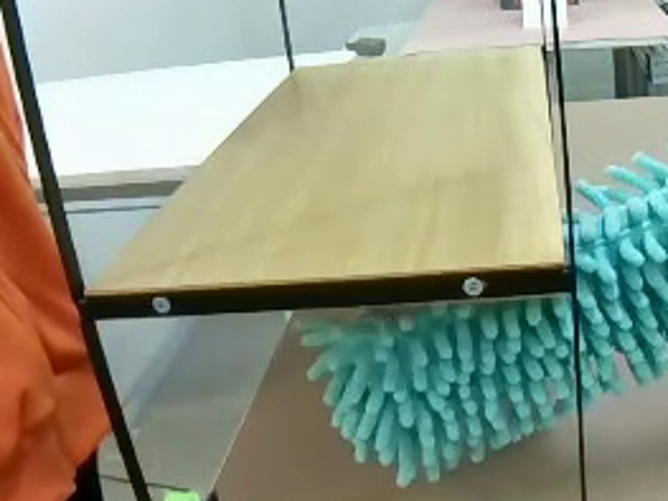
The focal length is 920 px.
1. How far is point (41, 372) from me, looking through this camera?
625 mm.
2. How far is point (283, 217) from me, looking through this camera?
425 mm.
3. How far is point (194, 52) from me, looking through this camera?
2822 mm.
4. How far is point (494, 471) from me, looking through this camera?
483 mm.
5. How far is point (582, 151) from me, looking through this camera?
930 mm.
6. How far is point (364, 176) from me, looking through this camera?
459 mm.
